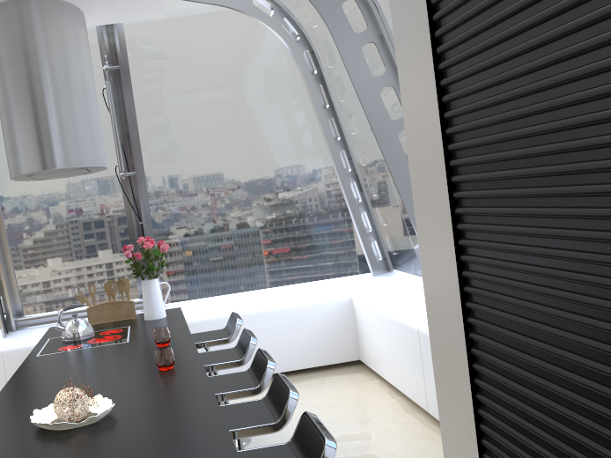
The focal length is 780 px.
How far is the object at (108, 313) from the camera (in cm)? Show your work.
Endpoints: (87, 315), (135, 308)
Physical size ≈ 36.1 cm
Apparent size = √((135 − 87)² + (315 − 308)²) = 49 px
Depth = focal length × physical size / apparent size = 780 × 36.1 / 49 = 574.7 cm
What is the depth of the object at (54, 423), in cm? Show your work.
Endpoints: (31, 422), (114, 404)
Physical size ≈ 33.9 cm
Apparent size = √((114 − 31)² + (422 − 404)²) = 85 px
Depth = focal length × physical size / apparent size = 780 × 33.9 / 85 = 311.1 cm
